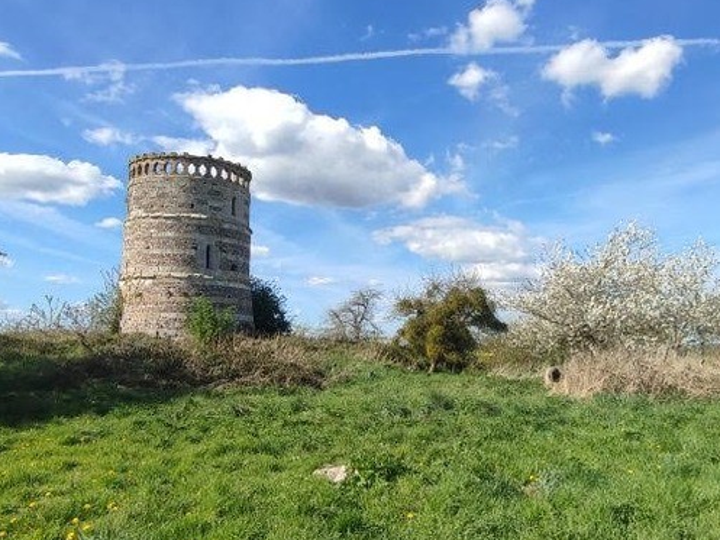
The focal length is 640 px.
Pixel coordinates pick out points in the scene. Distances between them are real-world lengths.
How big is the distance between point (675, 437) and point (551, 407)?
412 cm

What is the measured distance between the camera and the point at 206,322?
78.1 ft

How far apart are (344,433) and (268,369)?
28.8 ft

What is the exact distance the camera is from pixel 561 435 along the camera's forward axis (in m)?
10.2

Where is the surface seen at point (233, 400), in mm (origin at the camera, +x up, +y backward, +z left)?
(-3000, -14950, 2769)

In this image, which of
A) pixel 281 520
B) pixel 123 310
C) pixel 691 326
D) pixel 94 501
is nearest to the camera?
pixel 281 520

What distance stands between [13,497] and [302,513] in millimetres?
3350

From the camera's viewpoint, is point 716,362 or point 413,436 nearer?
point 413,436

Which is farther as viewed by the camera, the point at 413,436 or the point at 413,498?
the point at 413,436

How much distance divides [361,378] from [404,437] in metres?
10.6

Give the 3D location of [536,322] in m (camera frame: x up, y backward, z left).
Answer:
(-2.05, -23.88, -6.88)

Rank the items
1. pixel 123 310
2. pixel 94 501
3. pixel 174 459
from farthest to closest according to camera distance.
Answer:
pixel 123 310, pixel 174 459, pixel 94 501

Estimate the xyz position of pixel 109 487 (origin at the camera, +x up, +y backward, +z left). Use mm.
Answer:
(-2504, -7676, 2805)

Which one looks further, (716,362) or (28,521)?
(716,362)

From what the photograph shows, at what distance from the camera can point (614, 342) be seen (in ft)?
72.0

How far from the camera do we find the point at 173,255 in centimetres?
2575

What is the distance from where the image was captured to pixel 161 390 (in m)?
16.9

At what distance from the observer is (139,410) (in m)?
13.7

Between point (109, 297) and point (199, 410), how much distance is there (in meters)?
16.4

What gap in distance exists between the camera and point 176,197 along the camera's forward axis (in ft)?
85.5

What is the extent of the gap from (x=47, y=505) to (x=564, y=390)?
13.6 metres

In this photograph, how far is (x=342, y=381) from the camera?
19656 millimetres

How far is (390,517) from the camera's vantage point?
6.13 meters
